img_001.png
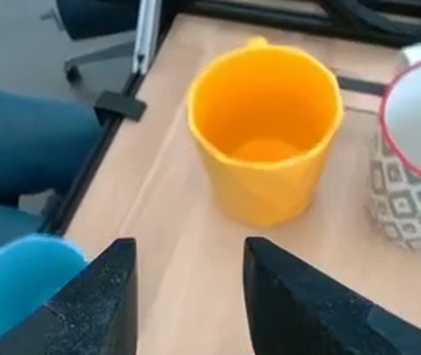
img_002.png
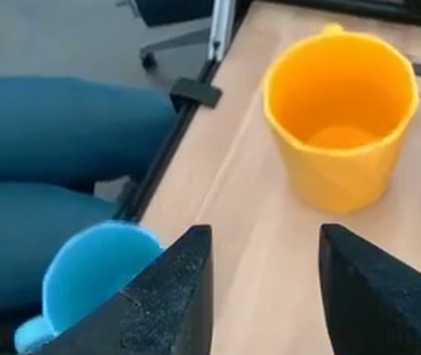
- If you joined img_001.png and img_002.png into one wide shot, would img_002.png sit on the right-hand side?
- No.
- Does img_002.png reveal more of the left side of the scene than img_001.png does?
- Yes.
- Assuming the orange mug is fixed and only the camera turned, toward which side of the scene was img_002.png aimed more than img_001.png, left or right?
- Left.
